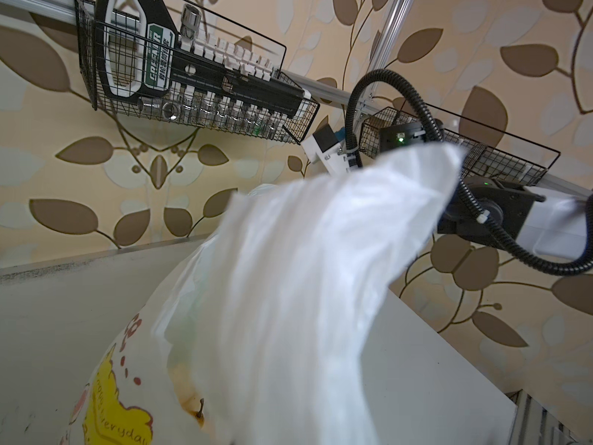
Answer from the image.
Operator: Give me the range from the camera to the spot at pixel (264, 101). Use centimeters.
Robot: 41.7 cm.
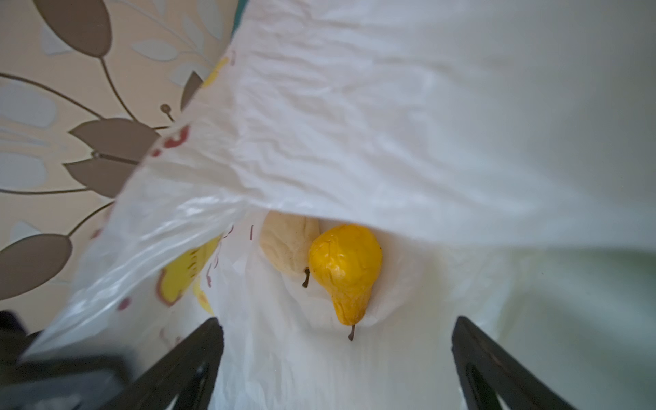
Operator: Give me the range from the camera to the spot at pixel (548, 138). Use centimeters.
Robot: 14.1 cm.
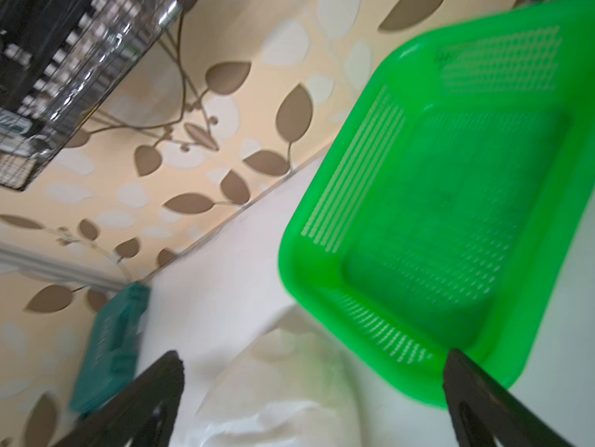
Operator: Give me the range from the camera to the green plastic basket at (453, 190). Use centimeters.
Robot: 32.3 cm.
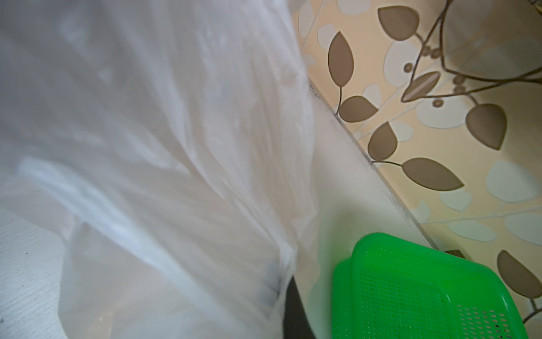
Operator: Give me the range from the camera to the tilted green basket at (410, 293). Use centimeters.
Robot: 38.1 cm.
